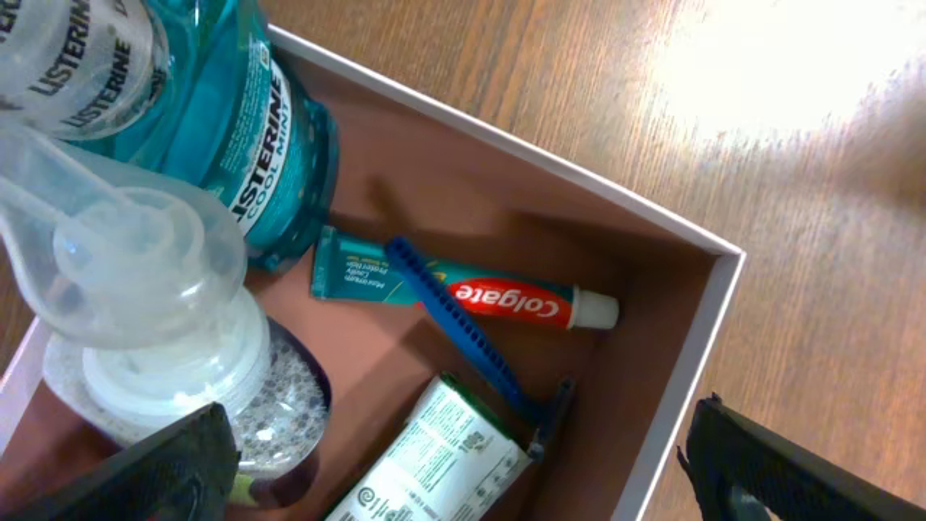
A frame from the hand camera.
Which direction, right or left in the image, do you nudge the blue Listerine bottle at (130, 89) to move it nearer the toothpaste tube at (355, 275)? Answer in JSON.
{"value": "right"}
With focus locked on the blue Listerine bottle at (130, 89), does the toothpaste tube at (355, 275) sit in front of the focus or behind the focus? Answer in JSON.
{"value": "behind the focus"}
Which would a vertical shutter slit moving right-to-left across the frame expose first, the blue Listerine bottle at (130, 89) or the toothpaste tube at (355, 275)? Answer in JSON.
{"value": "the toothpaste tube"}
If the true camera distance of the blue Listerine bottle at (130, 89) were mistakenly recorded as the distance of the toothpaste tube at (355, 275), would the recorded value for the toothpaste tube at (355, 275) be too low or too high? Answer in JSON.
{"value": "too low"}
